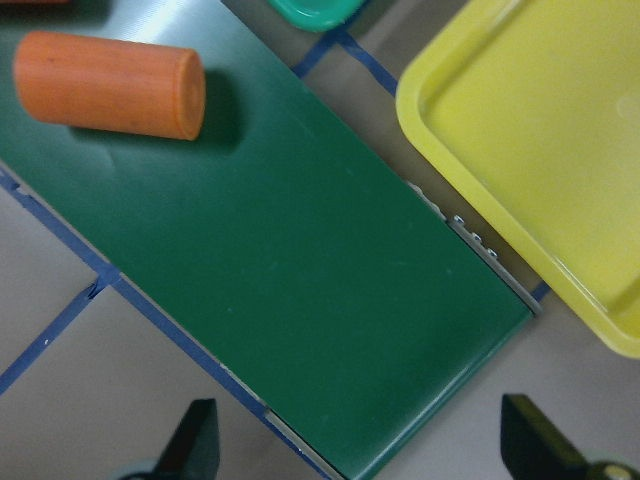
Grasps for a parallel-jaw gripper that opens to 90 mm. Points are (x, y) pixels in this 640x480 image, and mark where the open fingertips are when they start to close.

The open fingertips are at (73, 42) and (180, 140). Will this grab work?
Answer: No

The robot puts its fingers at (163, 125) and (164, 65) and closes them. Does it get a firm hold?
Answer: No

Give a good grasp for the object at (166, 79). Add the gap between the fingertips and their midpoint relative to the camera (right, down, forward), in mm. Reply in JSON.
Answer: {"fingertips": [[116, 154], [127, 27]], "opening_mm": 68, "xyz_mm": [-108, -80, 250]}

